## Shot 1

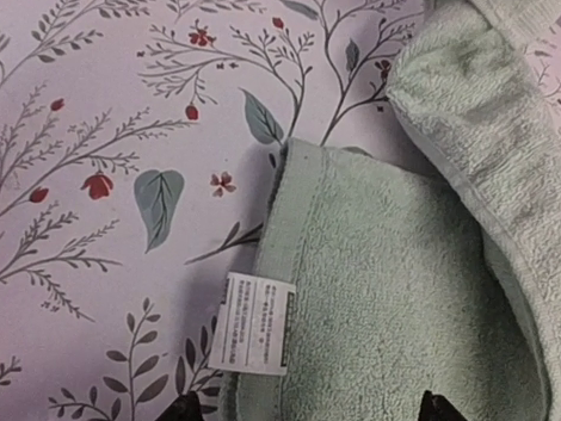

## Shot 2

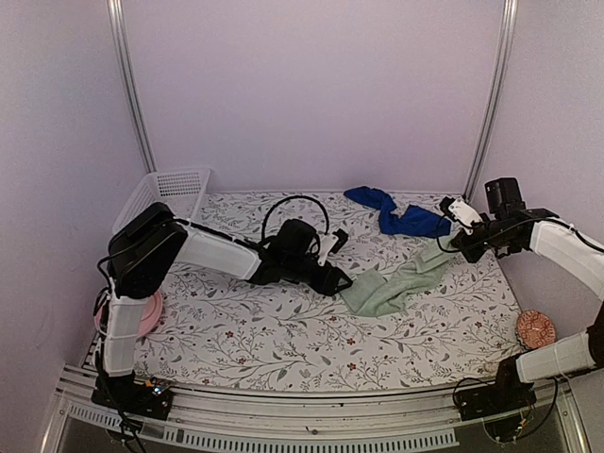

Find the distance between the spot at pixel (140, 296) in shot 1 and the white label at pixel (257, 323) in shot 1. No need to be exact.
0.04 m

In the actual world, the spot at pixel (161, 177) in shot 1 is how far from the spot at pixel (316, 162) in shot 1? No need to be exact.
0.06 m

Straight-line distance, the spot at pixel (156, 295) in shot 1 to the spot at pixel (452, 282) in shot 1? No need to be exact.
0.11 m

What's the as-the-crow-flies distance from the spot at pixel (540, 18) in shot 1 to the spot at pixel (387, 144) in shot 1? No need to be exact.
0.10 m

